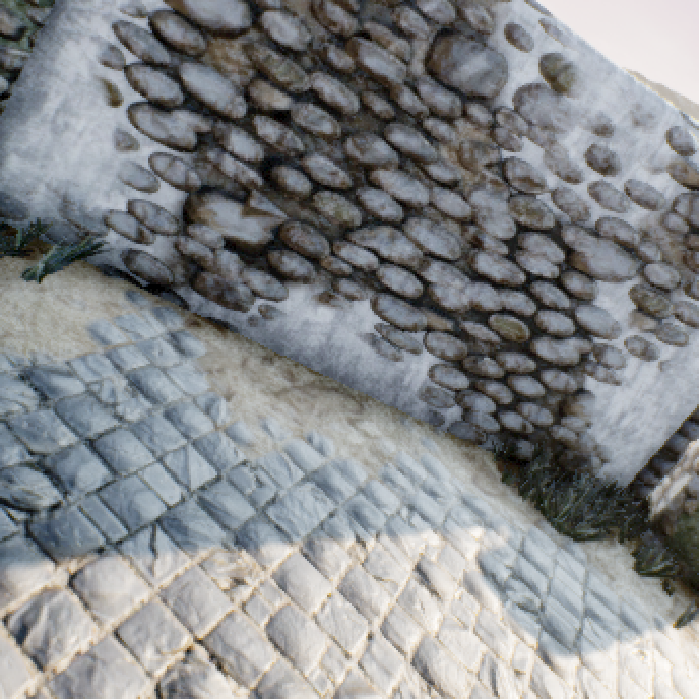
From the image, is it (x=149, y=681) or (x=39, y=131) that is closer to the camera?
(x=149, y=681)

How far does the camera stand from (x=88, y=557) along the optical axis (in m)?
2.69

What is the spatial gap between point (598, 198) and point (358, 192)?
1.71 meters

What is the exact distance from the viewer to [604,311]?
4877 millimetres

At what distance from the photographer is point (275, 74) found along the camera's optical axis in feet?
12.4

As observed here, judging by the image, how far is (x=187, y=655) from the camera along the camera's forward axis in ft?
8.62

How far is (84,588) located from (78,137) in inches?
102

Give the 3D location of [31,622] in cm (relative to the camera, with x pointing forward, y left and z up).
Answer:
(240, 104, -87)

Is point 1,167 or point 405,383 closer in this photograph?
point 1,167

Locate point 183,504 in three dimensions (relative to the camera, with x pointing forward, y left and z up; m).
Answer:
(3.17, 0.74, -0.67)

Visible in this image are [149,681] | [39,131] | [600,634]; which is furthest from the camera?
[600,634]

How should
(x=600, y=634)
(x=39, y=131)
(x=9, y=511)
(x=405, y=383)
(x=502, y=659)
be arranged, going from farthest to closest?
(x=405, y=383) > (x=600, y=634) > (x=39, y=131) > (x=502, y=659) > (x=9, y=511)

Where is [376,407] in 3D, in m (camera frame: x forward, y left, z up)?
(4.97, -0.22, -0.39)

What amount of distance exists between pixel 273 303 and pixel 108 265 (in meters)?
1.11

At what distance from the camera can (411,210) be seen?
4309 mm

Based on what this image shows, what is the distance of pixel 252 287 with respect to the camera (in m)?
4.49

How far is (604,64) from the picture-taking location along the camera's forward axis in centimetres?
393

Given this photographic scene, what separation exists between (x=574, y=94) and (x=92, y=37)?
118 inches

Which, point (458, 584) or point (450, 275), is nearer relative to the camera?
point (458, 584)

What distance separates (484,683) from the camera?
3.38 metres

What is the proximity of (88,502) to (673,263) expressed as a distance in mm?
4140

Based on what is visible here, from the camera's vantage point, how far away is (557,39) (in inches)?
150

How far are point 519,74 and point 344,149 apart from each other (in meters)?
1.23
